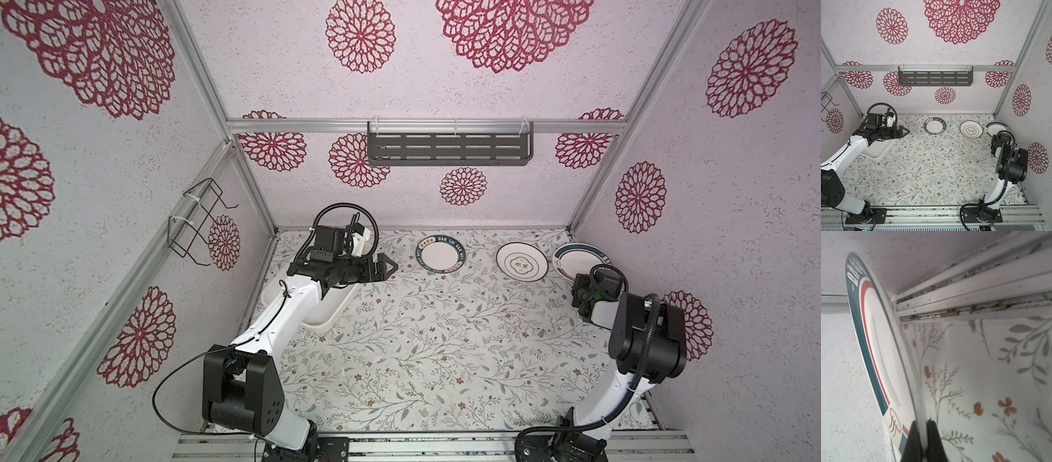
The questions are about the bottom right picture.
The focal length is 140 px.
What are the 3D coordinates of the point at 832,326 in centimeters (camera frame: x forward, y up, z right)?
(32.7, 4.5, -25.3)

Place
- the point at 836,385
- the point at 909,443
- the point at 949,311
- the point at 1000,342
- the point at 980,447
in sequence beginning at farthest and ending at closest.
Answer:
1. the point at 836,385
2. the point at 949,311
3. the point at 980,447
4. the point at 1000,342
5. the point at 909,443

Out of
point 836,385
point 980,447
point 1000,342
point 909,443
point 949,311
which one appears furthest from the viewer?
point 836,385

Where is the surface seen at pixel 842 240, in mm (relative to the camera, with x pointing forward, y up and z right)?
(120, 87, -83)

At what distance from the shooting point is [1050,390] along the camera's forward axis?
0.270 ft

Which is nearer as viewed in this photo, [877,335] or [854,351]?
[877,335]

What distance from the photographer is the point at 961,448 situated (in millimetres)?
148

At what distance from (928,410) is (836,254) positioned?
0.652ft

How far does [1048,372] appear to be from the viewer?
8.2 cm

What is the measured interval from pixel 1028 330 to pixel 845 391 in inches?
16.36

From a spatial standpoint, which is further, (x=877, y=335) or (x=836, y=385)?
(x=836, y=385)

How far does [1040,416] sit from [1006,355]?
0.120 ft

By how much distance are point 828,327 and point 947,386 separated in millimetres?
330

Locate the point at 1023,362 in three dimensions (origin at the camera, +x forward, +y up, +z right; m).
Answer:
(0.091, -0.009, 0.052)

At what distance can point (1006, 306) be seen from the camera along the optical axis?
0.399 feet

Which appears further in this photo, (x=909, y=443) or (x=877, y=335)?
(x=877, y=335)

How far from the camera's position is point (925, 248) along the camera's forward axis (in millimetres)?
145

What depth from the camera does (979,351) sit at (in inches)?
4.49

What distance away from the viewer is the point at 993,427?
11.4 centimetres

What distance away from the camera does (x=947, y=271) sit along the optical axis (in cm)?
19.0

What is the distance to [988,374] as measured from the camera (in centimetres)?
11.0

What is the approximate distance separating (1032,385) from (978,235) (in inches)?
4.81

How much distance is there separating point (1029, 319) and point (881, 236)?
13.0cm
